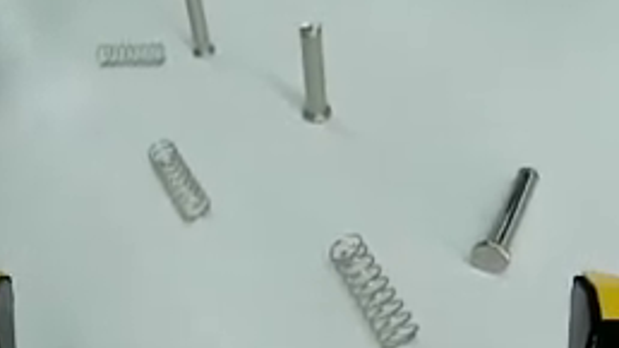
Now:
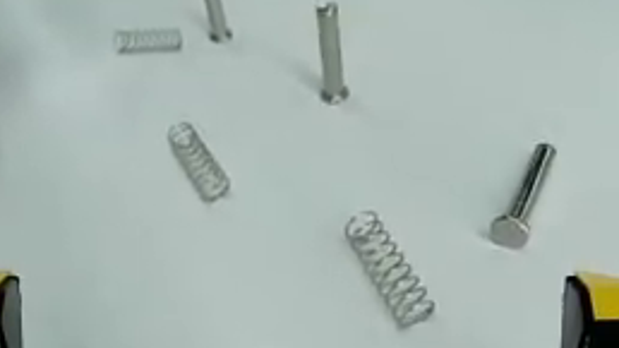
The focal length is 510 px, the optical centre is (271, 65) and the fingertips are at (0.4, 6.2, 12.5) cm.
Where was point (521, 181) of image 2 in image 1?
[503, 206]
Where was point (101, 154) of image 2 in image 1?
[82, 170]
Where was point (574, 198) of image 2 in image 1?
[557, 222]
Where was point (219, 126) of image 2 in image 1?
[200, 144]
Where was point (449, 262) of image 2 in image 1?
[431, 287]
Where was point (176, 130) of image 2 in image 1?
[157, 148]
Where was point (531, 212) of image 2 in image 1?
[512, 238]
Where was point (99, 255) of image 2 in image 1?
[81, 270]
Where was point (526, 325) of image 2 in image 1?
out of view
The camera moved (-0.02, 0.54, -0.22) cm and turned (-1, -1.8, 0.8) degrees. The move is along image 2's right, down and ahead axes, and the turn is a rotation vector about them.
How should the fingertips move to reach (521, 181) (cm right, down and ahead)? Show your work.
Match in image 1: (503, 206)
Lens distortion: too large to triangulate
Depth by eye ~ 21.5 cm
Right of the camera ~ 11.8 cm
Down from the camera ~ 5.5 cm
Offset = (right, down, depth) - fingertips = (11.8, 5.5, 21.5) - (0.4, 6.2, 12.5) = (11.4, -0.7, 9.0) cm
Between the fingers? no
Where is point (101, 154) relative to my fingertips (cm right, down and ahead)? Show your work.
Match in image 1: (82, 170)
Lens distortion: too large to triangulate
Depth by eye ~ 27.8 cm
Right of the camera ~ -9.8 cm
Down from the camera ~ 5.1 cm
Offset = (right, down, depth) - fingertips = (-9.8, 5.1, 27.8) - (0.4, 6.2, 12.5) = (-10.2, -1.1, 15.3) cm
Between the fingers? no
